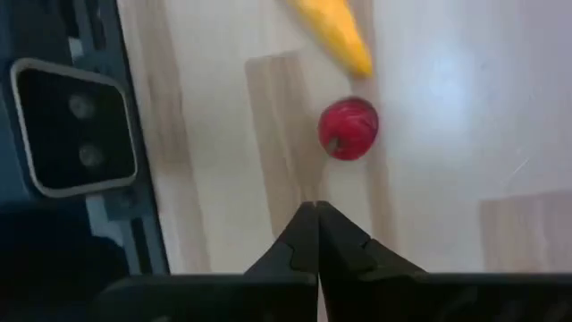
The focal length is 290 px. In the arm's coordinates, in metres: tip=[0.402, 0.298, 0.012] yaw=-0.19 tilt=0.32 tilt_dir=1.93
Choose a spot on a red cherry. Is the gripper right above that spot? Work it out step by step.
Red cherry: pixel (349, 126)
Spot straight below the gripper: (317, 201)
Error right in the picture ≈ 0.012 m
Error up in the picture ≈ 0.032 m
Picture right, in the arm's axes = (cos(yaw), sin(yaw)) = (cos(-0.19), sin(-0.19)) = (0.982, -0.189)
Picture up, in the arm's axes = (-sin(yaw), cos(yaw)) = (0.189, 0.982)
Move = error right × picture right + error up × picture up = 0.012 × (0.982, -0.189) + 0.032 × (0.189, 0.982) = (0.018, 0.029) m
Goal = tip + move = (0.402, 0.298) + (0.018, 0.029) = (0.420, 0.327) m
Length of the move = √(0.018² + 0.029²) = 0.034 m
Lined up (within 0.02 m)? 0.034 ≥ 0.02, so no
